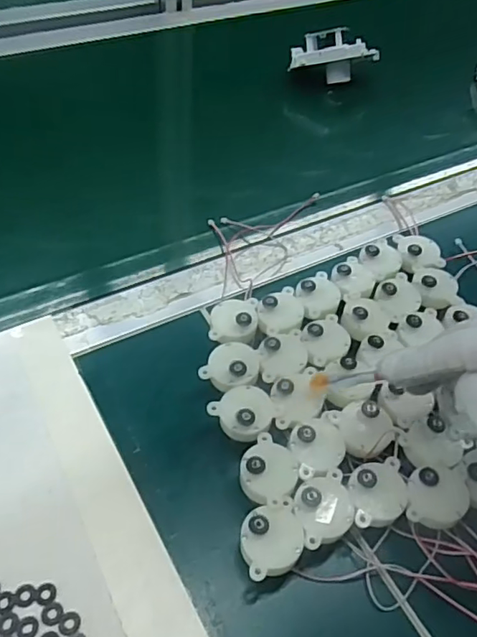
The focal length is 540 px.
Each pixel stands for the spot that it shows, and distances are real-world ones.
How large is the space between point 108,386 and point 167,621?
145 millimetres

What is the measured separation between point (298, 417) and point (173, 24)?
2.031ft

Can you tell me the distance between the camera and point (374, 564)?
0.293 meters

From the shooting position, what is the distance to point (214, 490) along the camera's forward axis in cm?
31.4

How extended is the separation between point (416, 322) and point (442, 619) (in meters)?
0.177

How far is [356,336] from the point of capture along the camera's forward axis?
36.6 centimetres

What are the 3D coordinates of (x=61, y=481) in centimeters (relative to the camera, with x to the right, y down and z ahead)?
(-10.2, 9.4, 31.0)

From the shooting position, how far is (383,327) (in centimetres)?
37.1

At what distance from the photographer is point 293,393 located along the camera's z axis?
331mm

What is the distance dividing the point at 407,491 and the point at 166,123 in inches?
29.00

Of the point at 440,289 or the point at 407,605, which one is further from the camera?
the point at 440,289

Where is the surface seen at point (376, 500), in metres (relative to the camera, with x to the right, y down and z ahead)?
(0.075, 0.099, 0.293)

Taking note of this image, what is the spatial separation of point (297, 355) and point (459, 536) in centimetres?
13.9

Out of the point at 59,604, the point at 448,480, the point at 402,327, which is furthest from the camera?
the point at 402,327

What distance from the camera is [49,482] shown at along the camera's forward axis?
31.0cm

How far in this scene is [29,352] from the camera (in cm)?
36.5

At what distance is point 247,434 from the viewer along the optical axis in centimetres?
31.4

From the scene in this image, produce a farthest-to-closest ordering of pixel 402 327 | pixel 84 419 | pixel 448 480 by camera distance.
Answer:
pixel 402 327
pixel 84 419
pixel 448 480

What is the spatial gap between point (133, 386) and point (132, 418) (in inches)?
0.95

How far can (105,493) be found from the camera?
0.308 metres

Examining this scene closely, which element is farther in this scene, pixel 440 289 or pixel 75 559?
pixel 440 289

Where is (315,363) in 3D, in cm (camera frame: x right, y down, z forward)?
(5.0, 2.9, 34.9)
